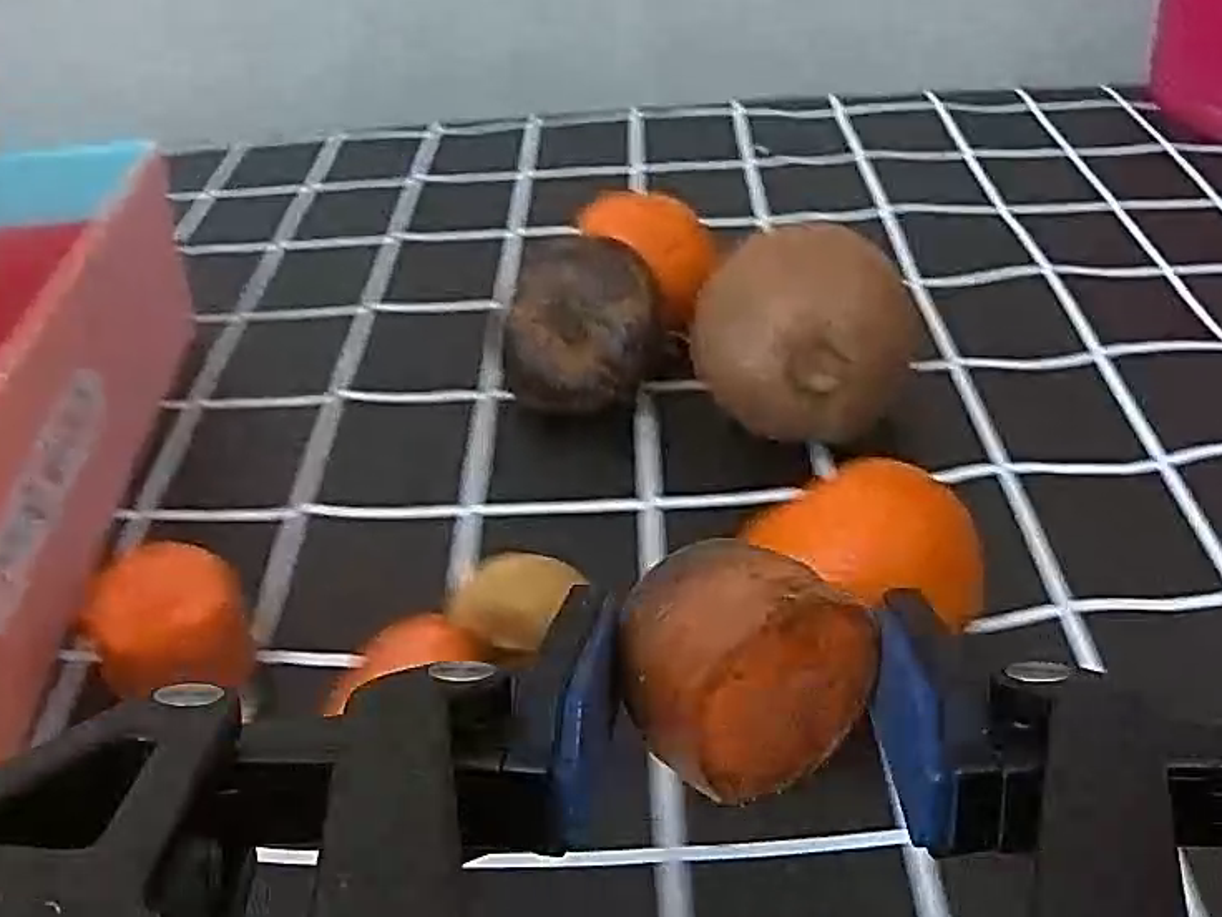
I'd like to know the width of the kiwi @ x=809, y=323. Answer in mm.

48 millimeters.

Range to the orange fruit @ x=882, y=525 (mm)?

198 millimeters.

Of the dark fruit @ x=744, y=662 and the kiwi @ x=809, y=323, which lies nearer to the camera?

The dark fruit.

